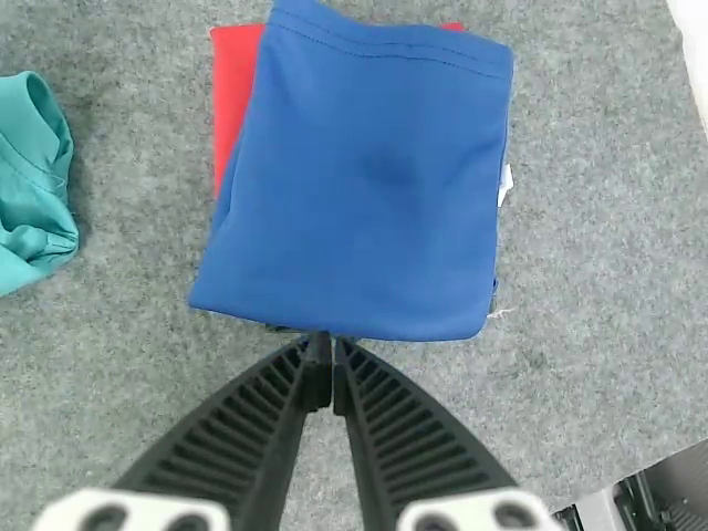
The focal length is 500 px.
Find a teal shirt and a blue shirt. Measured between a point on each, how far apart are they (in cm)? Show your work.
Teal shirt: pixel (28, 188), depth ≈ 24.6 cm
Blue shirt: pixel (365, 178), depth ≈ 25.4 cm
Gap across the image ≈ 16.6 cm
Depth gap = 25.4 - 24.6 = 0.8 cm
Total distance = √(gap across the image² + depth gap²) = √(16.6² + 0.8²) = 16.6 cm
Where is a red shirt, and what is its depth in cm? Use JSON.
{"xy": [230, 100], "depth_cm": 27.8}
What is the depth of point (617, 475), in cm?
35.6
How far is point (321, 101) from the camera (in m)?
0.256
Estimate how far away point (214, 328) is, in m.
0.293
